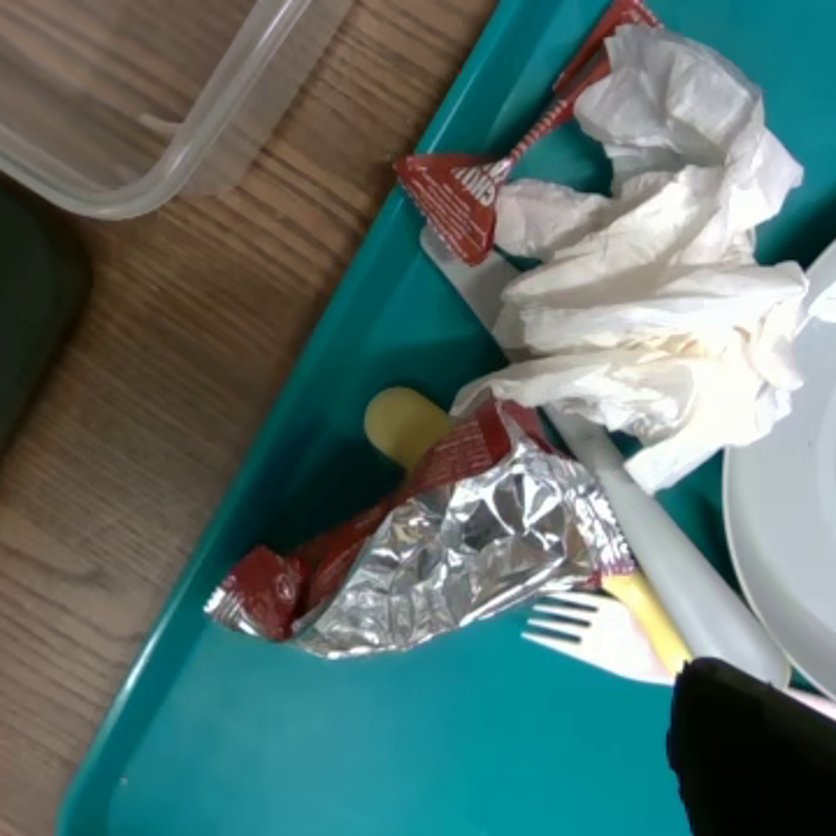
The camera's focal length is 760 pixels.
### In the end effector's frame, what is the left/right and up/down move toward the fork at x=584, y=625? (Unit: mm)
89 mm to the right / 98 mm down

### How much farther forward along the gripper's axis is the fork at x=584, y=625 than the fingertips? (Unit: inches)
4.8 in

